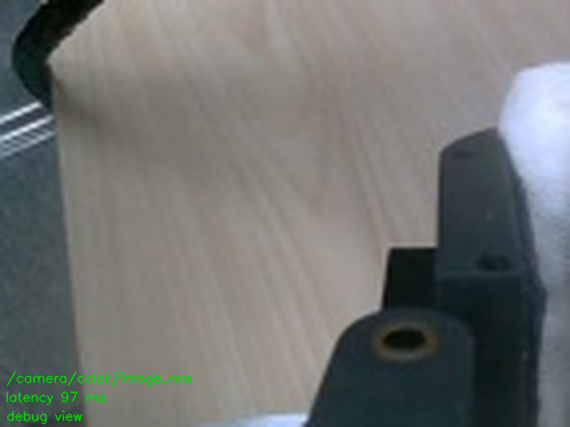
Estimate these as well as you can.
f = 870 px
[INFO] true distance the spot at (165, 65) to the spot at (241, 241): 8.5 cm
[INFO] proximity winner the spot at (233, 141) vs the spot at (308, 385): the spot at (308, 385)
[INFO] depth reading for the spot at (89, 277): 25.7 cm
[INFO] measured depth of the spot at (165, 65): 30.4 cm
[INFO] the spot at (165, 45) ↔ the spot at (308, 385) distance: 14.6 cm
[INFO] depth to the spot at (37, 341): 112.6 cm
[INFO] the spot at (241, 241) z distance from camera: 24.7 cm
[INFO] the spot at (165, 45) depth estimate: 31.1 cm
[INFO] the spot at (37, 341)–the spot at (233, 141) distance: 91.1 cm
